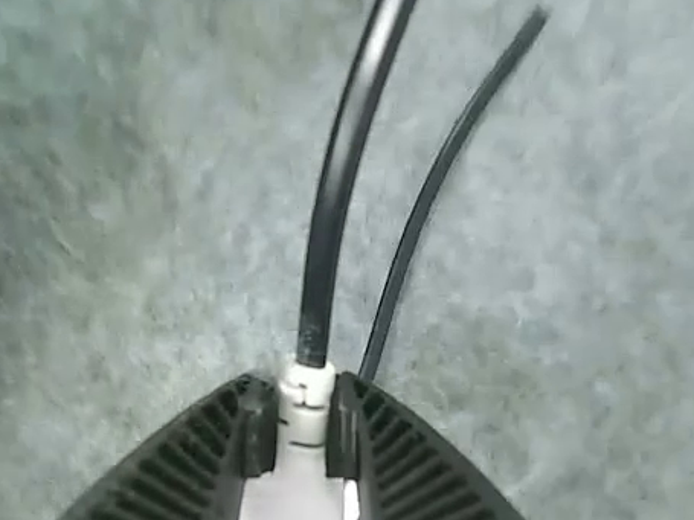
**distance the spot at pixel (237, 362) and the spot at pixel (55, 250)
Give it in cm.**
6.3 centimetres.

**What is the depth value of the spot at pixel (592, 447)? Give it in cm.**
23.0 centimetres.

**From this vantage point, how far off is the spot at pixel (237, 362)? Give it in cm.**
21.4 centimetres.

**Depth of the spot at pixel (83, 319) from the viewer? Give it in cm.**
20.8 centimetres.

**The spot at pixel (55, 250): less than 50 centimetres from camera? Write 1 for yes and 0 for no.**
1

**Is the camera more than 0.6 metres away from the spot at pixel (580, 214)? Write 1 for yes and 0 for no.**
0

